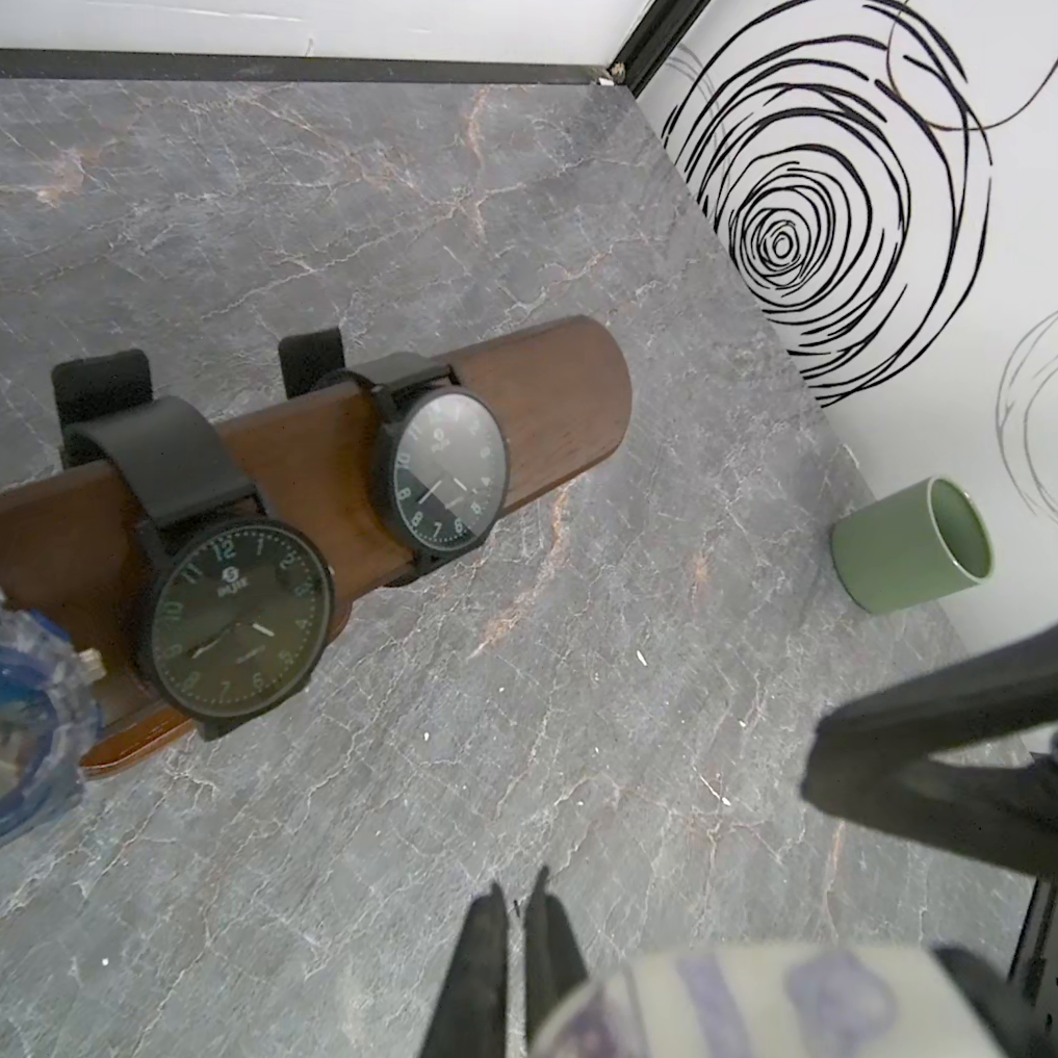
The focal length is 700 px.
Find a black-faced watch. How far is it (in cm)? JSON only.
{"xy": [439, 479], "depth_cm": 17.5}
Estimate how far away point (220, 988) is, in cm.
24.6
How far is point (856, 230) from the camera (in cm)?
61.1
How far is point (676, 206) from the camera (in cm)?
61.3
